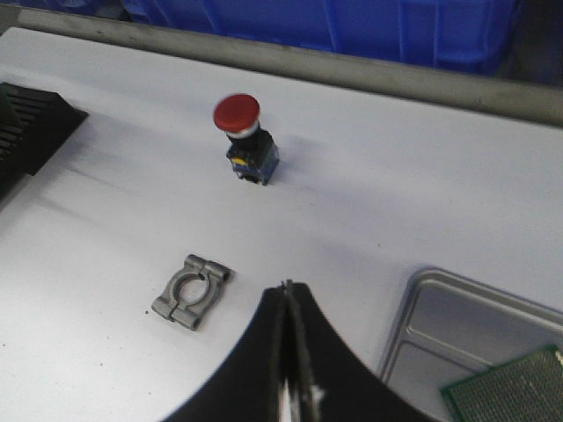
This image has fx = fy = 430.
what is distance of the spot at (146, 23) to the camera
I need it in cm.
Along the camera's viewing axis, the spot at (146, 23) is 51.5 cm out.
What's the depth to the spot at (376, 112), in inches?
From the lens, the spot at (376, 112) is about 16.3 in away.
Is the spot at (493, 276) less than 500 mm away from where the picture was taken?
yes
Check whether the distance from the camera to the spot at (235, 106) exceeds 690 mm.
no
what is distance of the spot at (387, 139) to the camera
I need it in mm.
Relative to the camera, the spot at (387, 139) sits at a depth of 395 mm.
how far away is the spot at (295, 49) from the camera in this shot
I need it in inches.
The distance from the camera to the spot at (295, 49) is 17.1 in.
